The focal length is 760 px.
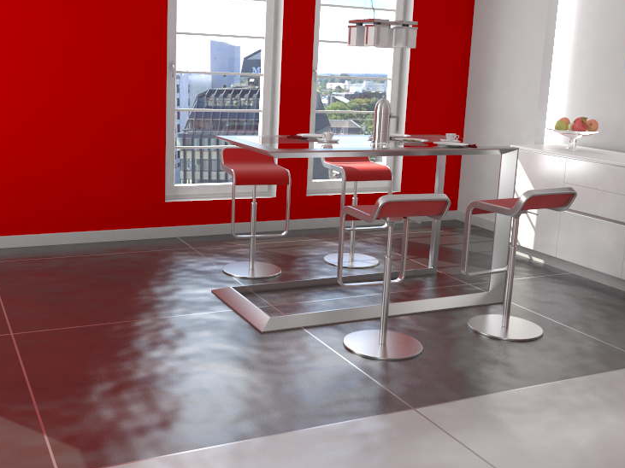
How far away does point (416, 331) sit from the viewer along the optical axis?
4317 millimetres

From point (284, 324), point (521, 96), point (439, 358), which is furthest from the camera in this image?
point (521, 96)

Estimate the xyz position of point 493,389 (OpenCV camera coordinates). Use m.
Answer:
(0.84, 0.72, 3.60)

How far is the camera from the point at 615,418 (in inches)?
133

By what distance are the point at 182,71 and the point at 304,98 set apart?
1.10m

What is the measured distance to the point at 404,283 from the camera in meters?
5.25

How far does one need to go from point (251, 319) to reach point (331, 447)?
1.44 meters

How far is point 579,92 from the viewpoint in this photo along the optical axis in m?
6.38

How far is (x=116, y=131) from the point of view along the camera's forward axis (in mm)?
5847

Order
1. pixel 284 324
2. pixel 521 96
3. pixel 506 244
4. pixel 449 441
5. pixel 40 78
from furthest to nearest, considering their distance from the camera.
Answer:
pixel 521 96 > pixel 40 78 > pixel 506 244 > pixel 284 324 > pixel 449 441

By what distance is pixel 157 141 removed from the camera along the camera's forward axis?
6016mm

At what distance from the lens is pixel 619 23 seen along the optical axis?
598cm

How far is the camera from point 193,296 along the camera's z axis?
15.5 feet

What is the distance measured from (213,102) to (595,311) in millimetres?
3367

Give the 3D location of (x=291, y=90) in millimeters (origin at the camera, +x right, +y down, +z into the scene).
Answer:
(-177, -1237, 6462)

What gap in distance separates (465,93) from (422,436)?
4850mm

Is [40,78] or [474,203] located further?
[40,78]

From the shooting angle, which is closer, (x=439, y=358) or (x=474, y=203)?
(x=439, y=358)

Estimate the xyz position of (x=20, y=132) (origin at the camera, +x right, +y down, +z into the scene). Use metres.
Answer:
(-2.17, -0.75, 5.52)

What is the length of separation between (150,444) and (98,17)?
3757mm

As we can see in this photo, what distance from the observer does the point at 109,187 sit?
5.92 m

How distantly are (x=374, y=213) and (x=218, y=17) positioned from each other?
10.4 feet

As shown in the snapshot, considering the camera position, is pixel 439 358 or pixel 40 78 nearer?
pixel 439 358
